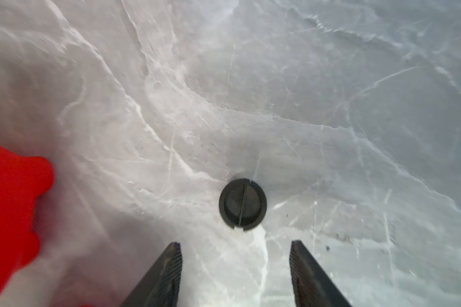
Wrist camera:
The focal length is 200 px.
The straight-line distance between the gripper tips and the red piggy bank at pixel [2, 180] is 14.1 cm.
